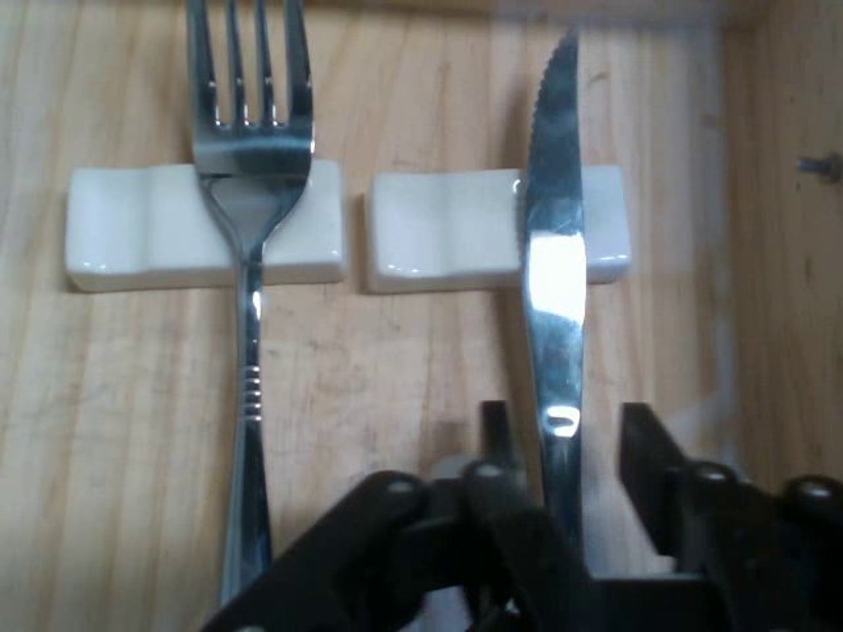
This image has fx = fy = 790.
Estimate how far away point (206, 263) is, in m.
0.220
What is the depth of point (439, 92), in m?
0.256
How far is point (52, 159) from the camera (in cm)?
24.0
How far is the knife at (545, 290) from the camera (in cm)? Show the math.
Actual size ≈ 1.8 cm
Endpoints: (523, 291), (585, 289)
Size in pixels = sqrt((585 - 523)^2 + (291 - 289)^2) = 62 px
Depth = focal length * actual size / size in pixels = 790 * 1.8 / 62 = 22.9 cm
